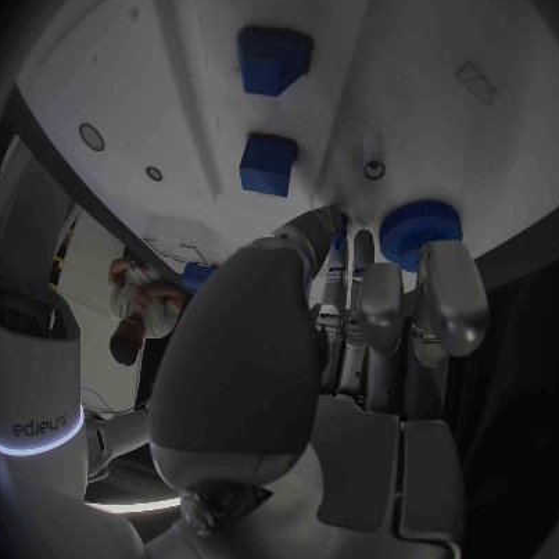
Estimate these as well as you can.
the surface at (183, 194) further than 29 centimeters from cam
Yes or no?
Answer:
no
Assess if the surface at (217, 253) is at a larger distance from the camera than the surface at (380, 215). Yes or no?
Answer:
yes
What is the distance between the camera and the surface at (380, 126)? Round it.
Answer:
Looks like 6 centimeters.
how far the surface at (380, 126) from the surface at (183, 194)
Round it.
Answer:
13 centimeters
